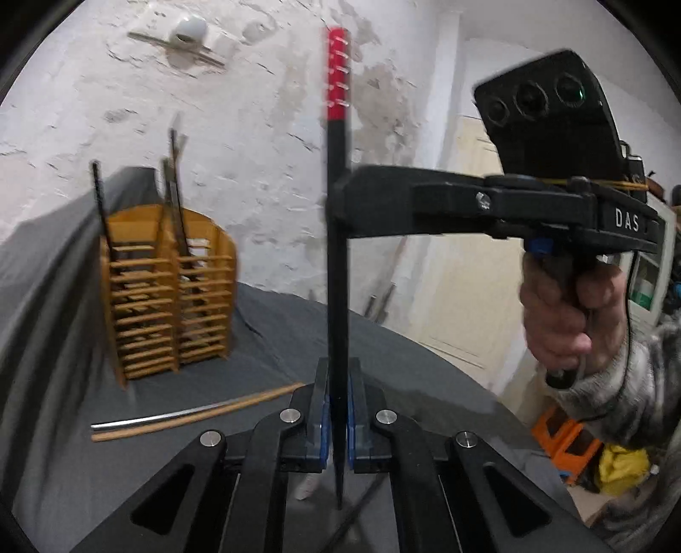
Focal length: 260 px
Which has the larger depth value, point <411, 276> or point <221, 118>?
point <411, 276>

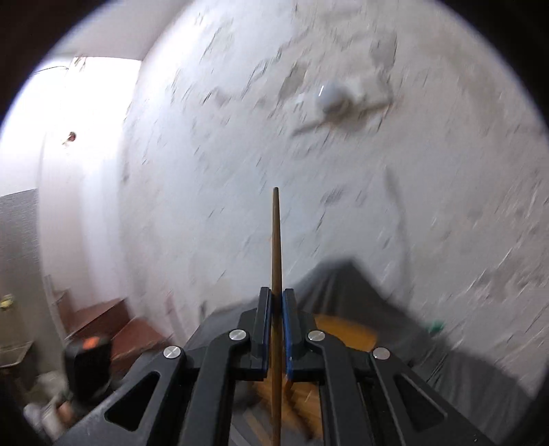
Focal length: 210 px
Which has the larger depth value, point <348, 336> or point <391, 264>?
point <391, 264>

